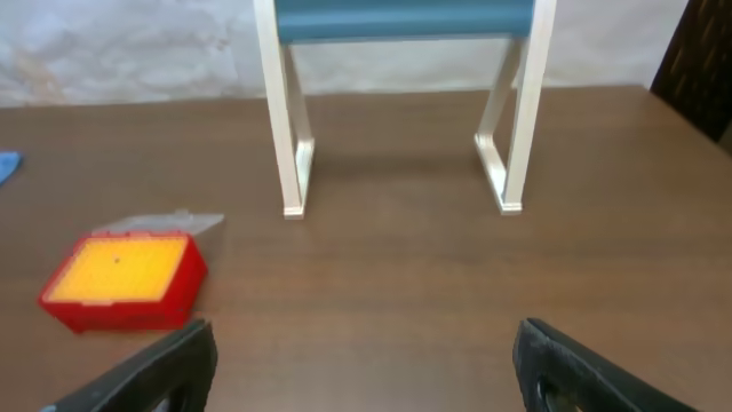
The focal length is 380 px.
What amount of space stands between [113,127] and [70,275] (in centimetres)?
40.8

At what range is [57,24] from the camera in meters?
0.65

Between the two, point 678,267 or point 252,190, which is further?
point 252,190

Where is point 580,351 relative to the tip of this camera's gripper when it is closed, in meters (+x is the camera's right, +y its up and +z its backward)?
(0.045, 0.005, 0.020)

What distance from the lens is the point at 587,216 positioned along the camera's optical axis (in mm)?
477

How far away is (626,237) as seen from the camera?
450mm

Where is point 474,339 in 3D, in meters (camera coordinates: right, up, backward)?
(0.108, -0.128, -0.367)

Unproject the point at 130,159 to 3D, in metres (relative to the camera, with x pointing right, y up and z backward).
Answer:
(-0.376, 0.080, -0.600)

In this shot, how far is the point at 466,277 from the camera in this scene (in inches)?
16.47

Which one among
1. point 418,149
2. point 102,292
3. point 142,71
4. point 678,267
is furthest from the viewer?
point 142,71

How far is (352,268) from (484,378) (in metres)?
0.18

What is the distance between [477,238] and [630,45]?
0.55 meters

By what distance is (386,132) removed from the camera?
24.86 inches

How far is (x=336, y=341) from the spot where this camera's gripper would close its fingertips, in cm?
29.0

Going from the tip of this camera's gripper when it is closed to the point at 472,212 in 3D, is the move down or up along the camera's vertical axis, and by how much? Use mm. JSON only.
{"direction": "up", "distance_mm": 30}

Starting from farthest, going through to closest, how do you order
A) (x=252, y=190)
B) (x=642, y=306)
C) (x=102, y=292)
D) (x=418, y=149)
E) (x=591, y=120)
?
(x=591, y=120), (x=418, y=149), (x=252, y=190), (x=642, y=306), (x=102, y=292)

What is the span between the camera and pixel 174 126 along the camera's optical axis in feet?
2.19

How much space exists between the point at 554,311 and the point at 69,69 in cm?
89.4

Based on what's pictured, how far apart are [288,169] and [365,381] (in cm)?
25.4

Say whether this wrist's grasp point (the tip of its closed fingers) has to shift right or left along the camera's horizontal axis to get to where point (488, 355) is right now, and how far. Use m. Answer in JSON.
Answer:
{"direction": "right", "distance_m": 0.118}

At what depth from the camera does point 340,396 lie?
33.3 centimetres

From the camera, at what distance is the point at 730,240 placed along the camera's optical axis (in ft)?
1.44

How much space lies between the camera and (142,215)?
504 millimetres

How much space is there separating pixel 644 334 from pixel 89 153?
0.80m

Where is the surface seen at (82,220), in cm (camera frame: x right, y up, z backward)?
(-38.2, -1.5, -50.6)

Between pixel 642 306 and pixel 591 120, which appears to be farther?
pixel 591 120

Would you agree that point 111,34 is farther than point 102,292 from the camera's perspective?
Yes
